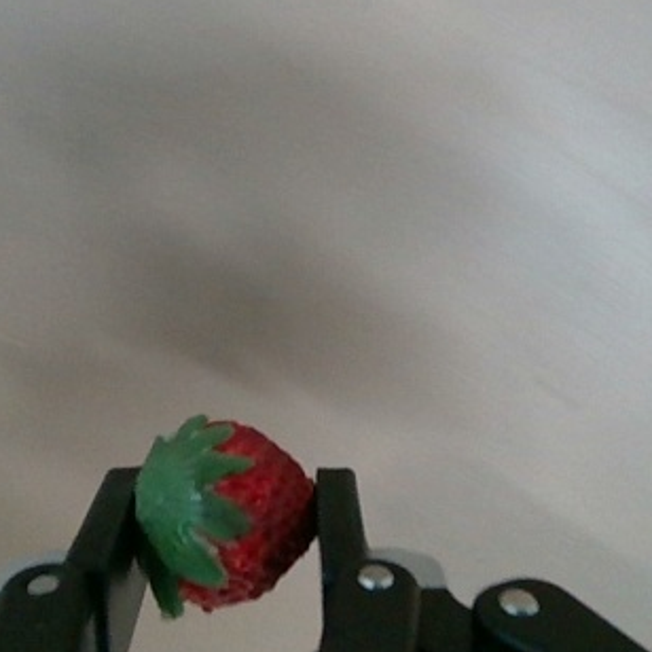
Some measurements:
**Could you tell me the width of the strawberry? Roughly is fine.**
About 3 cm

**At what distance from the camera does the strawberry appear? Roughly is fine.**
About 14 cm

